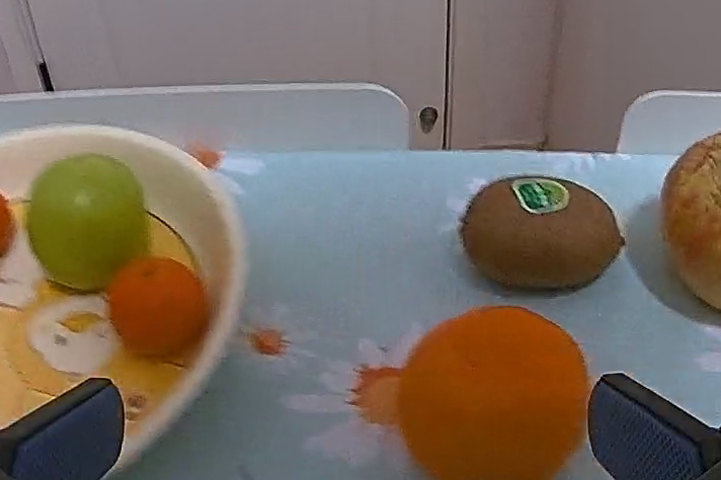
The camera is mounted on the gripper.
Operator: In a top-bottom mirrored copy of this photo, which side shows the kiwi, right or left?
Robot: right
Operator: Does a rightward nudge carry the kiwi toward the centre or away from the centre of the image?
Robot: away from the centre
Operator: Imagine arms parked at each side of the frame. Which arm, left or right, would need to stretch less to reach the green apple?
Robot: left
